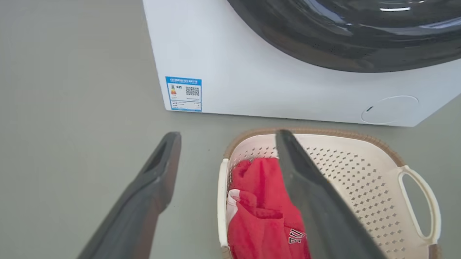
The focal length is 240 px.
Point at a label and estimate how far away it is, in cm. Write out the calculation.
Position in the image: (182, 86)
Endpoints: (168, 94), (201, 94)
Span in pixels = 201 − 168 = 33 px
Physical span ≈ 6.6 cm
Distance from the camera = focal length × physical span / span in pixels = 240 × 6.6 / 33 = 48.0 cm
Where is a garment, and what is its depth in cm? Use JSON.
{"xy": [266, 239], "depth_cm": 32.2}
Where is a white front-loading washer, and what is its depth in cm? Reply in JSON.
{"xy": [314, 27], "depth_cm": 30.7}
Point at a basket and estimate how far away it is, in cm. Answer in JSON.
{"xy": [364, 169], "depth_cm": 42.1}
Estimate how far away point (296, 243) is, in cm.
33.7
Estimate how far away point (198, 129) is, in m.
0.532
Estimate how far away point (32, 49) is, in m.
0.634
